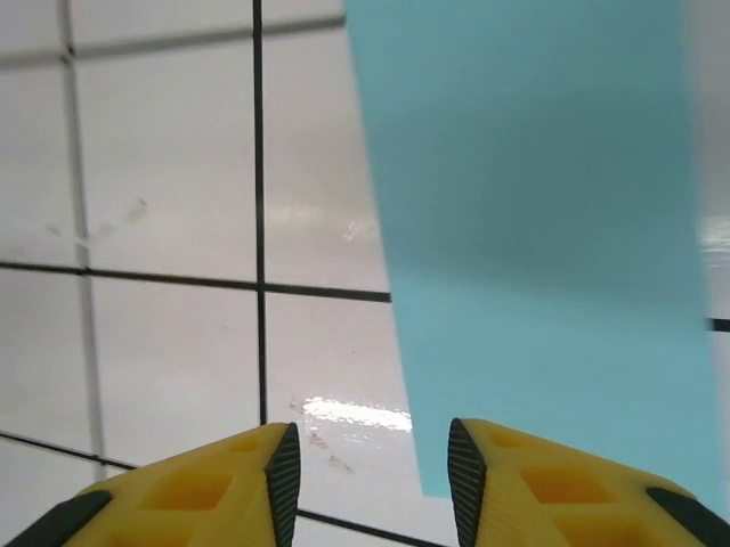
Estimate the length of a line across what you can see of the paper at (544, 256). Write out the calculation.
True size ~ 10.0 cm
Edge pixels: (388, 271), (700, 243)
Size in pixels = sqrt((700 - 388)**2 + (271 - 243)**2) = 313 px
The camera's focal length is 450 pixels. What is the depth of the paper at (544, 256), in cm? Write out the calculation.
Depth = focal length * true size / size in pixels = 450 * 10.0 / 313 = 14.4 cm
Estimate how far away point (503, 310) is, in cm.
15.8
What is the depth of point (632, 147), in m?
0.14
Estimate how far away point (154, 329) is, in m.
0.21
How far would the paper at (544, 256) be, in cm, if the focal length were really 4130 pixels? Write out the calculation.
Depth = focal length * true size / size in pixels = 4130 * 10.0 / 313 = 131.9 cm
